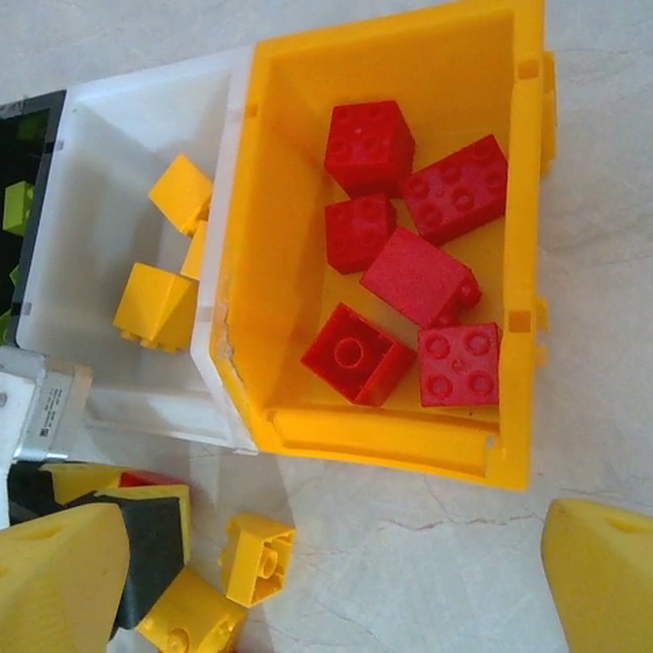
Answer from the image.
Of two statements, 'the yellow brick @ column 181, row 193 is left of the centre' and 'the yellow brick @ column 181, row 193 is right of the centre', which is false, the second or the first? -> the second
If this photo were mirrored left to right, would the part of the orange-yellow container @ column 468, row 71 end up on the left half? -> yes
